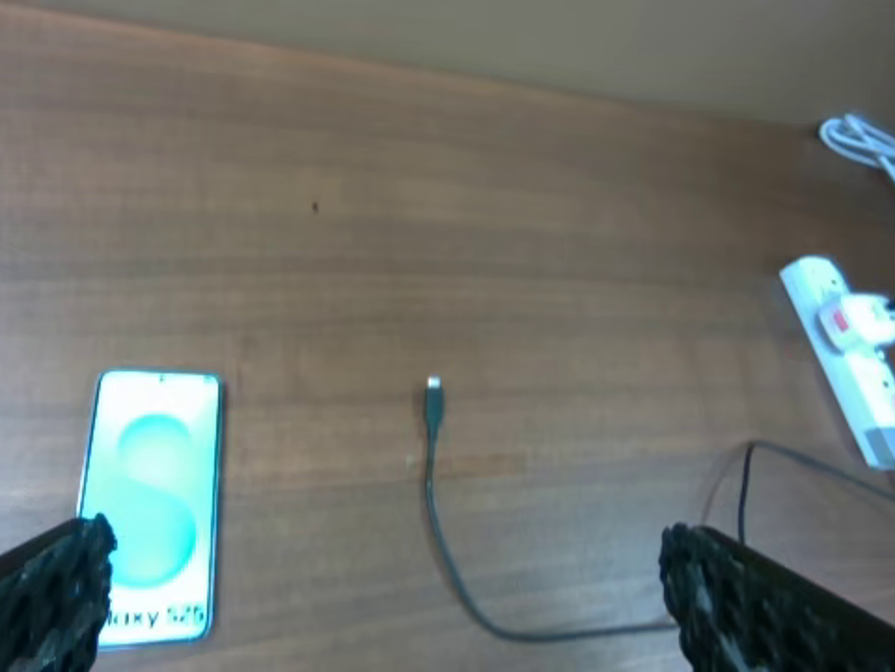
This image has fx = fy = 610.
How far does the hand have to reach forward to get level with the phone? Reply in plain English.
The remaining forward travel before the fingers are even with the phone is 0.195 metres.
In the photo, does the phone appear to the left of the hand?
yep
